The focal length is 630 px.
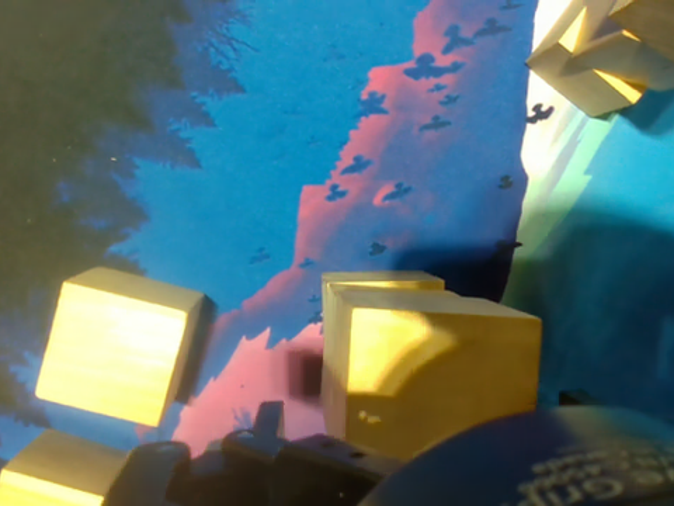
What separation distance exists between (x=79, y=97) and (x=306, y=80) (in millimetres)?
126

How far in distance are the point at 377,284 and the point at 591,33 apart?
15.2 cm

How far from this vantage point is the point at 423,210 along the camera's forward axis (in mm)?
367

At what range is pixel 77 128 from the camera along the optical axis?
0.347m

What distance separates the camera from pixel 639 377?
0.387m

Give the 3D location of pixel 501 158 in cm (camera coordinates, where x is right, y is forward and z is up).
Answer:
(9.4, 36.9, 5.4)

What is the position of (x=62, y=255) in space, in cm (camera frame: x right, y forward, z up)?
(-15.4, 35.1, -0.1)

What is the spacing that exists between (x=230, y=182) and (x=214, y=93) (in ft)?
0.163

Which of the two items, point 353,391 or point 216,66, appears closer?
point 353,391

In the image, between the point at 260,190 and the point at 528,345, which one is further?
the point at 260,190

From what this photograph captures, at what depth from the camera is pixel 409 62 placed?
1.183 feet

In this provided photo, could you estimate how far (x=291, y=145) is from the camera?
1.174 ft

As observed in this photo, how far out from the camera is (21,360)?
353mm

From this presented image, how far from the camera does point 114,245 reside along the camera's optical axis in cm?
35.3

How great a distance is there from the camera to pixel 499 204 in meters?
0.370

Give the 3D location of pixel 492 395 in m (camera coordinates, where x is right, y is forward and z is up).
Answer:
(0.047, 0.197, -0.044)

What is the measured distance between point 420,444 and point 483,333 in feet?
0.128

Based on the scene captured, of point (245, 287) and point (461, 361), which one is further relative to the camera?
point (245, 287)

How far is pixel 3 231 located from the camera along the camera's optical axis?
347 mm

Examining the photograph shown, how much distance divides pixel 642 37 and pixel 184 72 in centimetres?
22.6

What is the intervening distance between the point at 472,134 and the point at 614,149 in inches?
3.27
